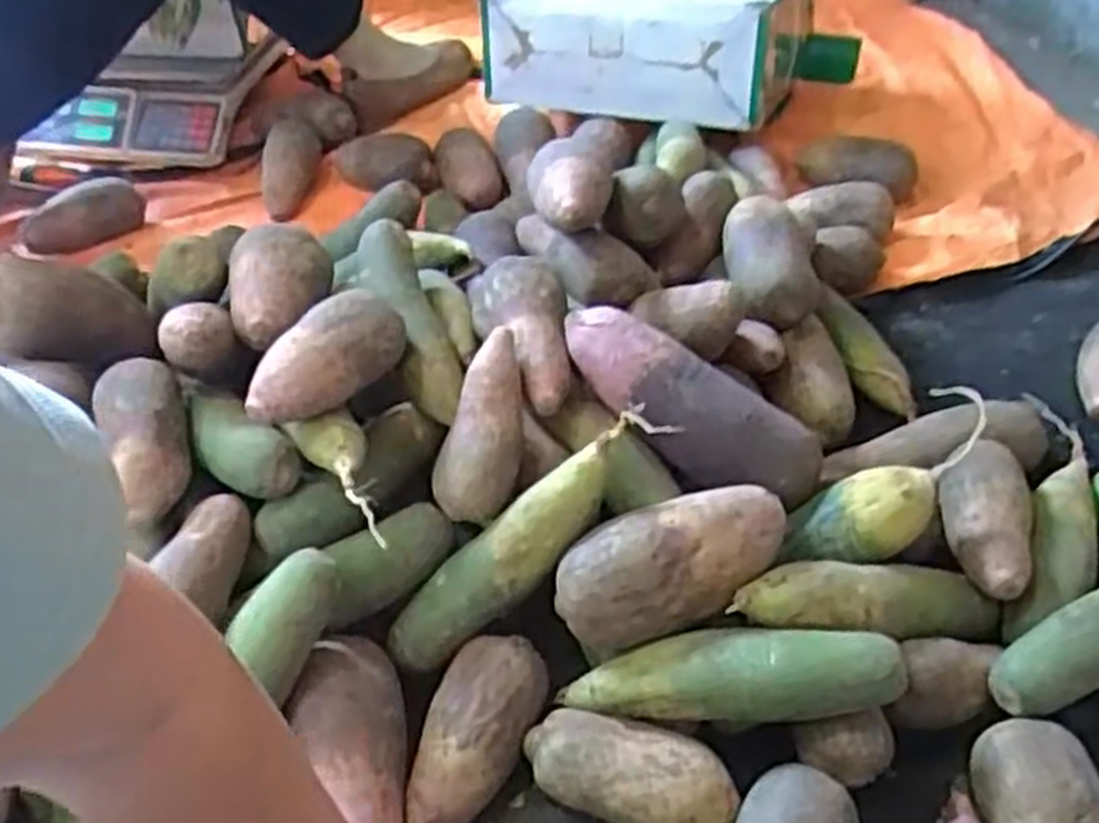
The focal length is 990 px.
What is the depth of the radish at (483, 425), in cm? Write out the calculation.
Endpoints: (510, 330), (447, 516)
Real size ≈ 14.3 cm
Apparent size = √((510 − 447)² + (516 − 330)²) = 196 px
Depth = focal length × real size ÷ apparent size = 990 × 14.3 ÷ 196 = 72.2 cm
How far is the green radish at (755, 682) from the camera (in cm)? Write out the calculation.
Endpoints: (560, 690), (907, 688)
Real size ≈ 22.8 cm
Apparent size = √((907 − 560)² + (690 − 688)²) = 347 px
Depth = focal length × real size ÷ apparent size = 990 × 22.8 ÷ 347 = 65.0 cm
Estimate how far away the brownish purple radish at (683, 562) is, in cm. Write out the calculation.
Endpoints: (555, 609), (785, 521)
Real size ≈ 16.6 cm
Apparent size = √((785 − 555)² + (609 − 521)²) = 246 px
Depth = focal length × real size ÷ apparent size = 990 × 16.6 ÷ 246 = 66.8 cm
